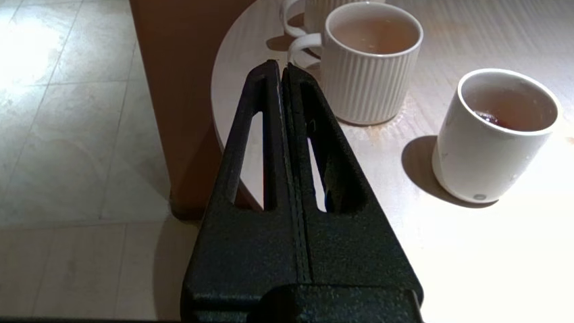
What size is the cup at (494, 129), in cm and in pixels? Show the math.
Physical size: about 11.9 cm
Endpoints: (457, 199), (523, 75)
Size in pixels = sqrt((523 - 457)^2 + (199 - 75)^2) = 140 px
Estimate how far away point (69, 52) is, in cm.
176.4
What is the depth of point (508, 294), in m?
0.331
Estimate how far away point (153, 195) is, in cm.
127.1
